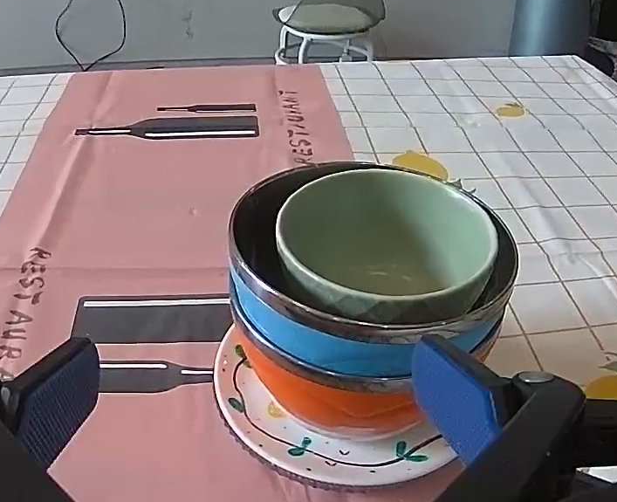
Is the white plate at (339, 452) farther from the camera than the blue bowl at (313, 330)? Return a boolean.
true
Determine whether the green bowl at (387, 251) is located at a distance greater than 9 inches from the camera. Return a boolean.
true
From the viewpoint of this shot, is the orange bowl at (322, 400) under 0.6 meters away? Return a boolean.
true
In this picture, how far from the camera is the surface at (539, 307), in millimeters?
419
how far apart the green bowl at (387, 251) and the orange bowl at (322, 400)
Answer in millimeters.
86
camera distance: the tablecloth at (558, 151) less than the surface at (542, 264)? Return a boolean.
false
